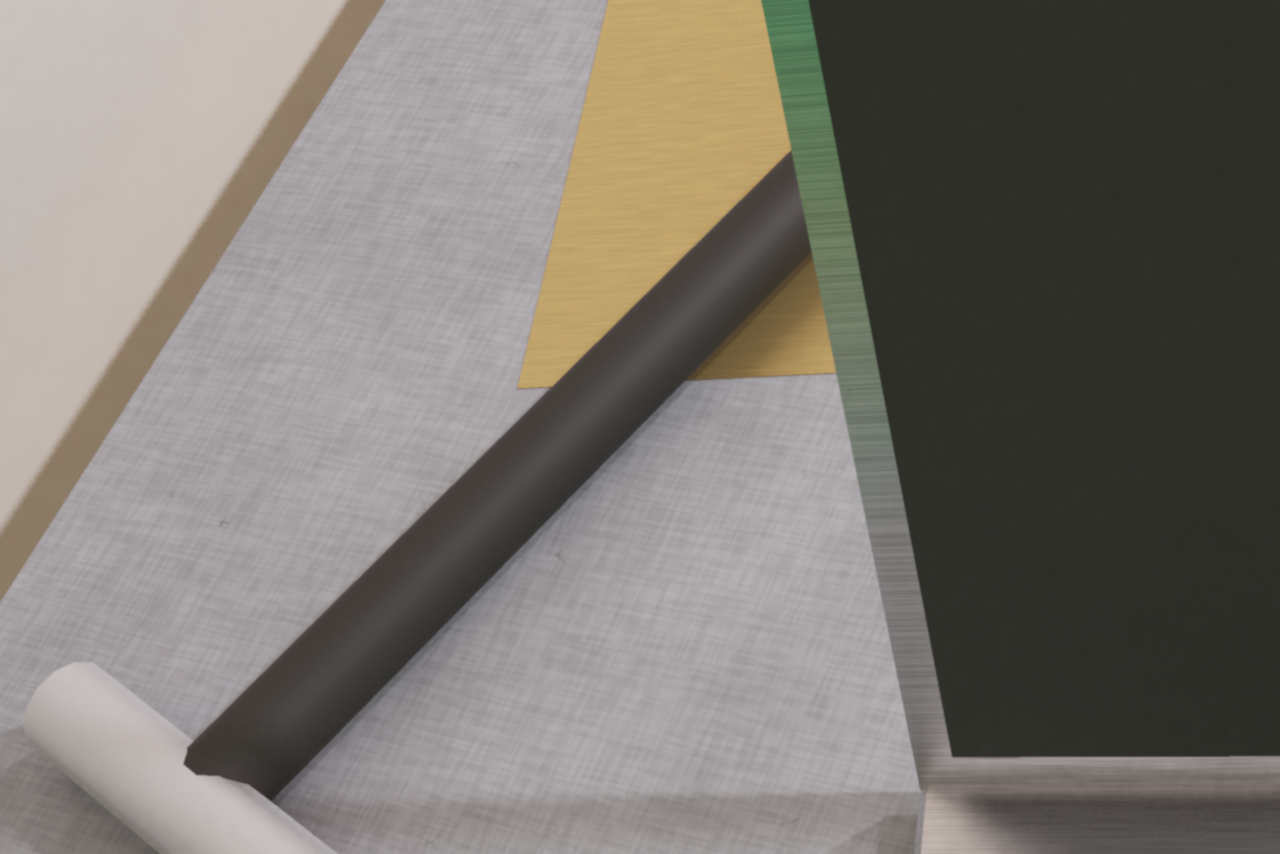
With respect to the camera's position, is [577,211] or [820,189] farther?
[577,211]

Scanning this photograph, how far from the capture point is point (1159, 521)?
524mm

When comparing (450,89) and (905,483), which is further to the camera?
(450,89)

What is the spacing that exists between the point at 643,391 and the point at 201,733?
147mm

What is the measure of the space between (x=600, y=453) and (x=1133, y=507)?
7.36 inches

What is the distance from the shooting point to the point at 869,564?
644mm

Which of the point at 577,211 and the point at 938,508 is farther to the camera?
the point at 577,211

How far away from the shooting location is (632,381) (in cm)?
67.5

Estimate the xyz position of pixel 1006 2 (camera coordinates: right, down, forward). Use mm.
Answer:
(67, -77, 460)

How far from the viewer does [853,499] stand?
0.658m

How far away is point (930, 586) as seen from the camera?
1.797ft

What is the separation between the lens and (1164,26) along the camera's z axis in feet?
1.497

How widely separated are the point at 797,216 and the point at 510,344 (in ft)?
0.301

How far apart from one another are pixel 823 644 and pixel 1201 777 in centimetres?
10.6

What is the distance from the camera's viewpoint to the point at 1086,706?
1.834 feet

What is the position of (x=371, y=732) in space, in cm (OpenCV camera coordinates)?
(-6.9, 7.8, 65.1)

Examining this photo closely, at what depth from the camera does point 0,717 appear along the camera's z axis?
0.686 m
